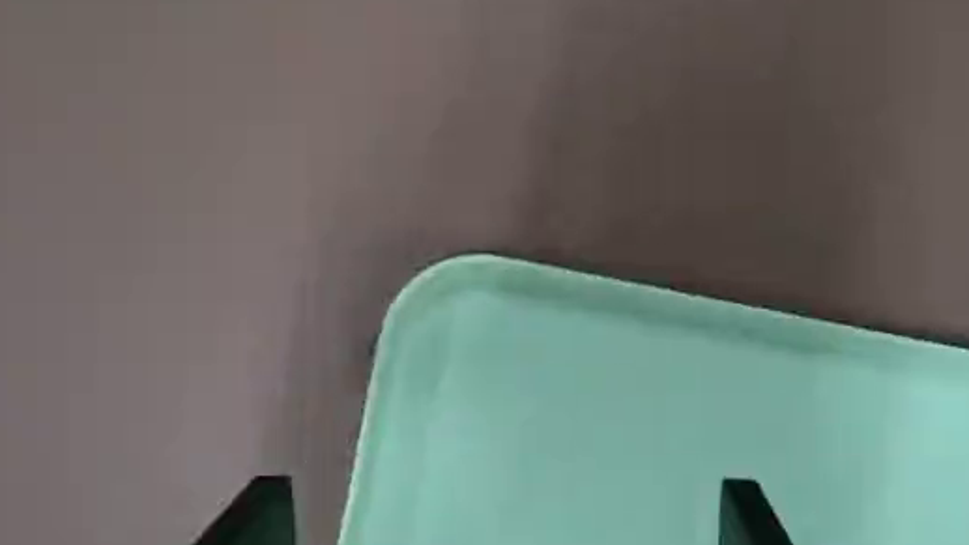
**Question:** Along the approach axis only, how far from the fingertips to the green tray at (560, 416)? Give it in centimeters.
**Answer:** Looks like 9.3 centimeters.

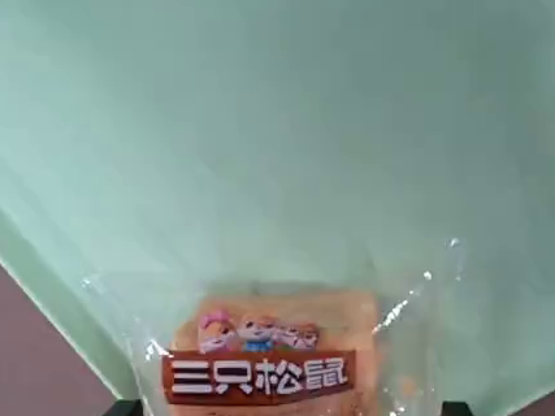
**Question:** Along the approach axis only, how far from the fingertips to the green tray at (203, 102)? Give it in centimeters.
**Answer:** Looks like 4.9 centimeters.

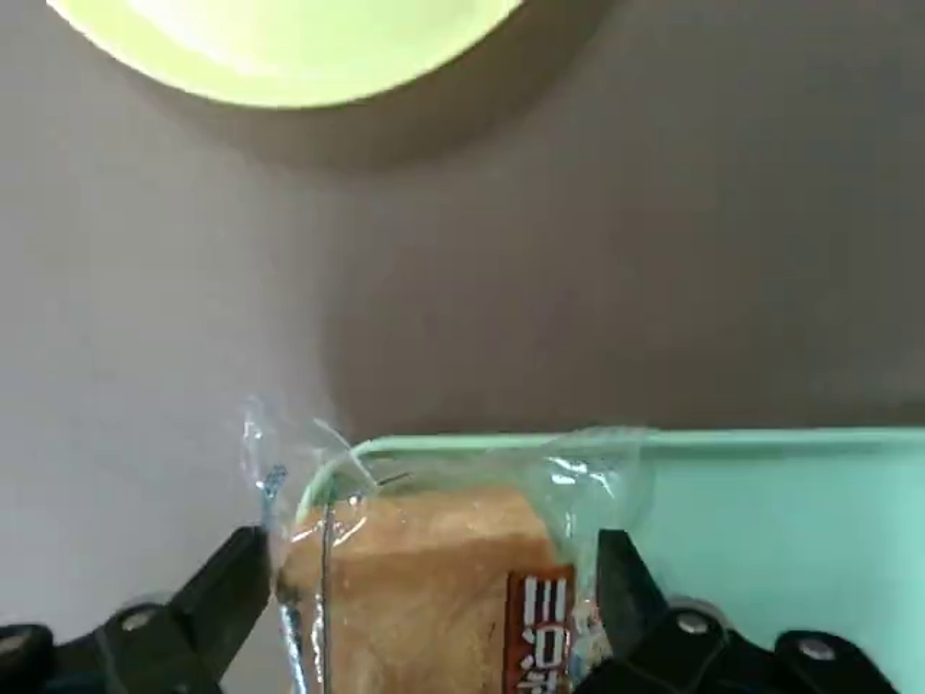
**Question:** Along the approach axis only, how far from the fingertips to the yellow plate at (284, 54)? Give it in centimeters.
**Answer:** Looks like 2.6 centimeters.

